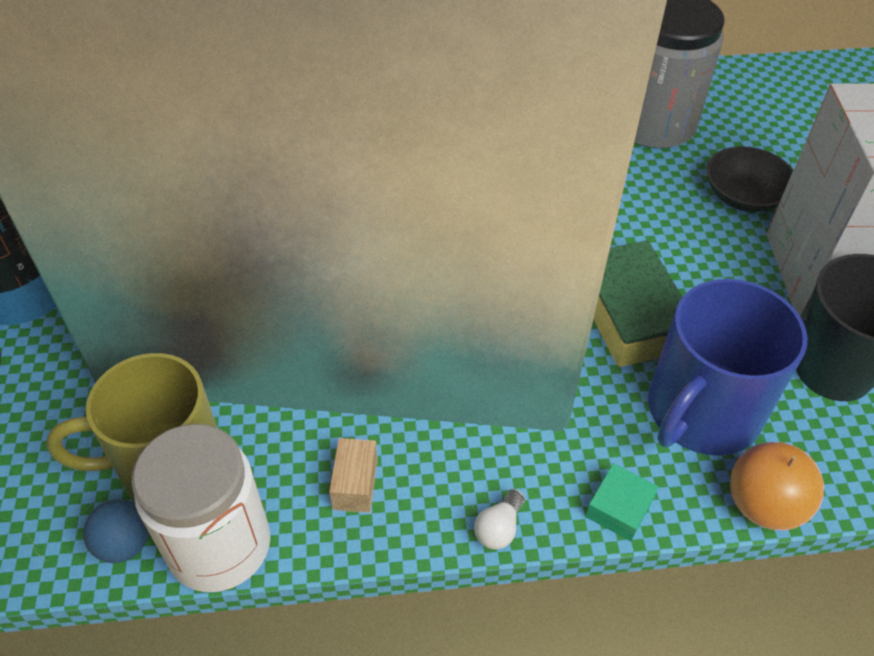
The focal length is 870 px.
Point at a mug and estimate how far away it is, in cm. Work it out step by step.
Location: (731, 343)
Edge pixels: (698, 453), (756, 284)
Span in the image = sqrt((756 - 698)^2 + (453 - 284)^2) = 179 px
True span ≈ 13.3 cm
Distance from the camera = focal length * true span / span in the image = 870 * 13.3 / 179 = 64.6 cm
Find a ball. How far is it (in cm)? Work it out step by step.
Location: (115, 531)
Edge pixels: (100, 504), (127, 560)
Span in the image = sqrt((127 - 100)^2 + (560 - 504)^2) = 62 px
True span ≈ 4.2 cm
Distance from the camera = focal length * true span / span in the image = 870 * 4.2 / 62 = 58.9 cm
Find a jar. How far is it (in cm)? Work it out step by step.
Location: (202, 506)
Edge pixels: (146, 526), (256, 489)
Span in the image = sqrt((256 - 146)^2 + (526 - 489)^2) = 116 px
True span ≈ 6.9 cm
Distance from the camera = focal length * true span / span in the image = 870 * 6.9 / 116 = 51.8 cm
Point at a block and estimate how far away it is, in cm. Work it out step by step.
Location: (621, 501)
Edge pixels: (607, 529), (635, 475)
Span in the image = sqrt((635 - 607)^2 + (529 - 475)^2) = 61 px
True span ≈ 4.4 cm
Distance from the camera = focal length * true span / span in the image = 870 * 4.4 / 61 = 62.8 cm
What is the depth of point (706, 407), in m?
0.627
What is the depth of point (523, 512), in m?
0.637
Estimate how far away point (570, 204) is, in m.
0.497
